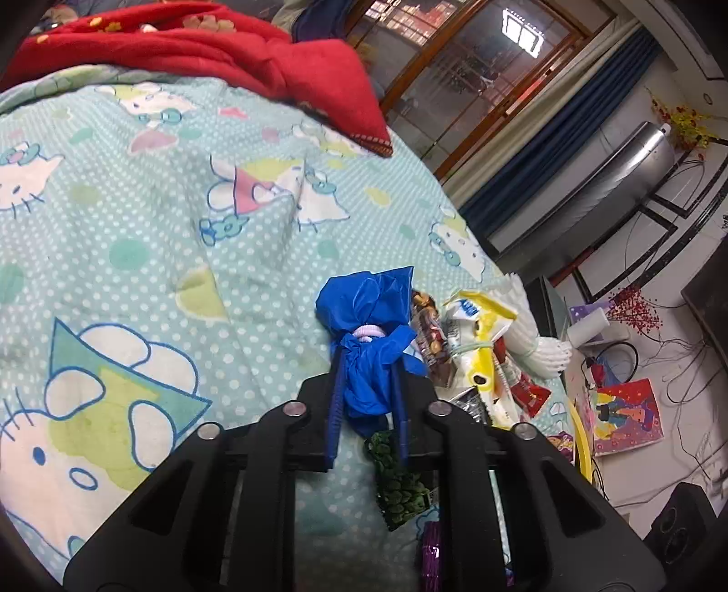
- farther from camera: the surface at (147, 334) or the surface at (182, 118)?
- the surface at (182, 118)
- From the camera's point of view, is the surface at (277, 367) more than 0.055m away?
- yes
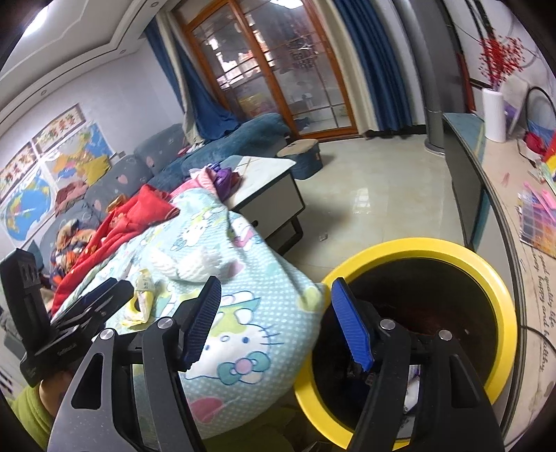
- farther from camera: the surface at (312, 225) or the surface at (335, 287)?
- the surface at (312, 225)
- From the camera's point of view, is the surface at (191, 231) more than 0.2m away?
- yes
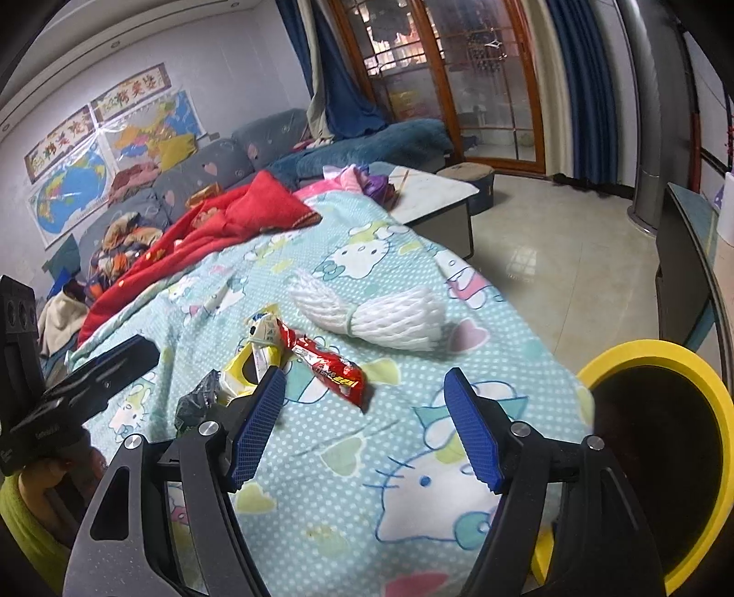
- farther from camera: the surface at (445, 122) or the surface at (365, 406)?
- the surface at (445, 122)
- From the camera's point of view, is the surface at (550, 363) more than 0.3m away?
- no
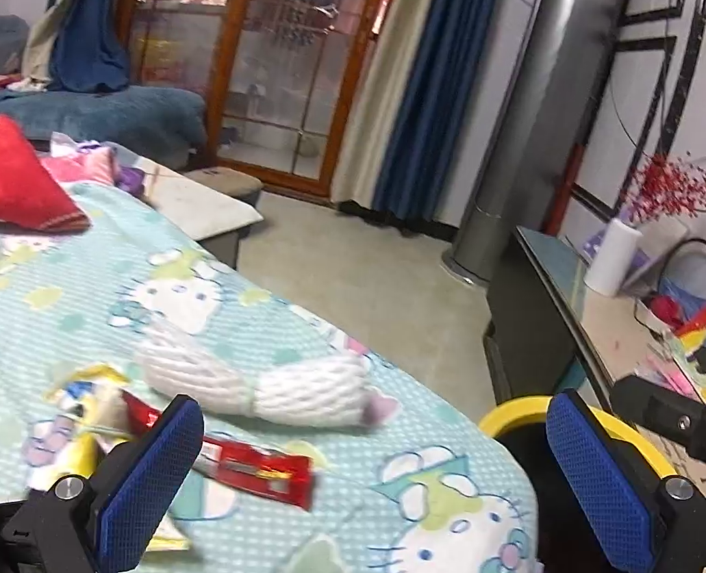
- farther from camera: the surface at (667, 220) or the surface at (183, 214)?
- the surface at (667, 220)
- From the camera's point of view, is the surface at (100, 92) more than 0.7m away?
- yes
